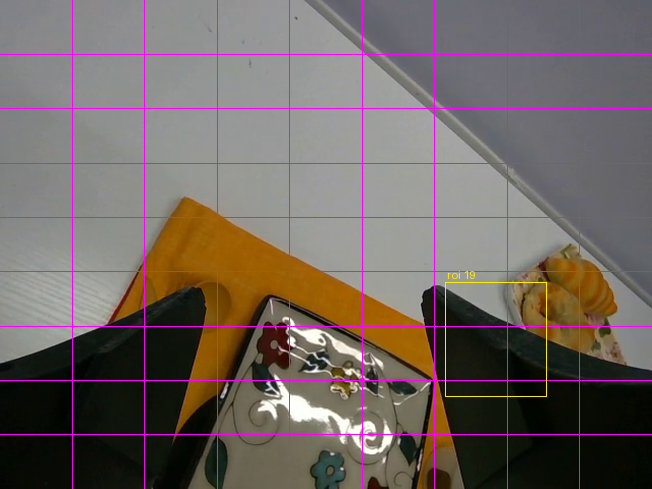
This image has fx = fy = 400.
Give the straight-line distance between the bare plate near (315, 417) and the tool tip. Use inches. 9.6 in
